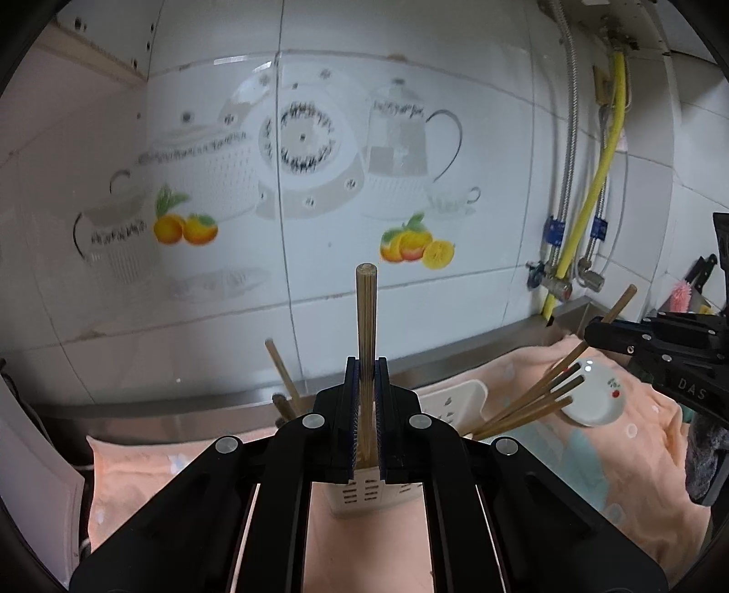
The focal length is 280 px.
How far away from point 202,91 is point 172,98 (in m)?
0.029

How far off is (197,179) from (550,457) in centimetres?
57.0

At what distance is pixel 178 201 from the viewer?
199mm

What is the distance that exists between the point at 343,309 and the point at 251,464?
24.7 cm

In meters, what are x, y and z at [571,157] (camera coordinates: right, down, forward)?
(0.285, -0.191, 0.280)

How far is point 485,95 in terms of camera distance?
0.248 meters

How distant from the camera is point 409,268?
0.318 meters

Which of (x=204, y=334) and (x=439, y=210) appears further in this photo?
(x=439, y=210)

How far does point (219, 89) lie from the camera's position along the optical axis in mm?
167

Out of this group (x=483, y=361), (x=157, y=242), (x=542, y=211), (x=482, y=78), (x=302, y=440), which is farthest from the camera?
(x=483, y=361)

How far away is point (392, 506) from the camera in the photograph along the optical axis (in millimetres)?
277

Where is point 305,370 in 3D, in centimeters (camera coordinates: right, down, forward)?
(-7.6, 9.2, 33.0)

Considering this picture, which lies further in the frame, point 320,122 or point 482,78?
point 482,78

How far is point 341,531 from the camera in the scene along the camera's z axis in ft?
0.804

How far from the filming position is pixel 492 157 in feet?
0.951

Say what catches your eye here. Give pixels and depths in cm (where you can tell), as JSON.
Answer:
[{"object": "white slotted utensil holder", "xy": [365, 495], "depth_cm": 23.8}, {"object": "couple", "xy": [280, 365]}, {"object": "peach towel", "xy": [615, 456]}, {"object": "tiled wall", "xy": [479, 137], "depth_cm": 27.1}]

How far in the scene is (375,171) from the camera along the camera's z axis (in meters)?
0.254

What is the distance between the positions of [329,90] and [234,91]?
0.085 m
